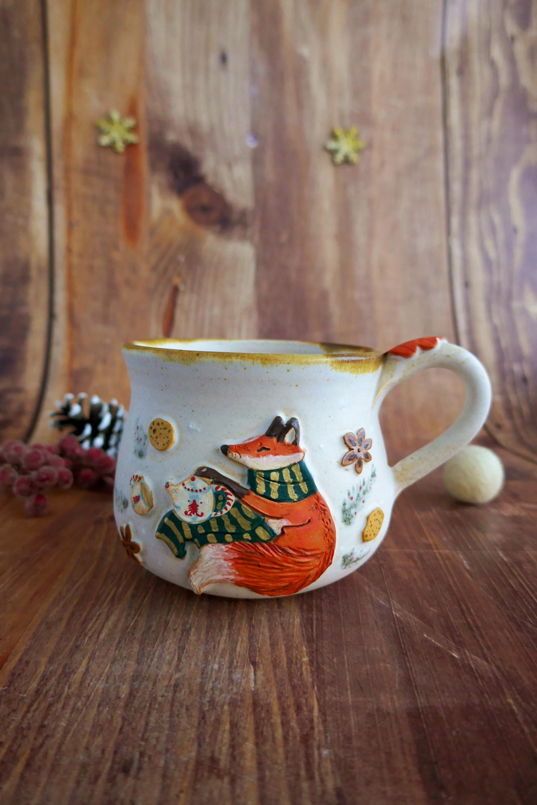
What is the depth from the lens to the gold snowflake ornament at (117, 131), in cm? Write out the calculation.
Edge pixels: (117, 110), (117, 152)
True span across the view ~ 3.5 cm
Span in the image = 152 - 110 = 42 px
Focal length ~ 560 px
Depth = focal length * true span / span in the image = 560 * 3.5 / 42 = 46.7 cm
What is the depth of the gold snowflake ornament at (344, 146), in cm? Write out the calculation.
Edge pixels: (323, 146), (364, 146)
True span across the view ~ 3.4 cm
Span in the image = 364 - 323 = 41 px
Depth = focal length * true span / span in the image = 560 * 3.4 / 41 = 46.4 cm
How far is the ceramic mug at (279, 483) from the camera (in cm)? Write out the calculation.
Edge pixels: (123, 429), (481, 429)
True span across the view ~ 13.2 cm
Span in the image = 481 - 123 = 358 px
Depth = focal length * true span / span in the image = 560 * 13.2 / 358 = 20.6 cm
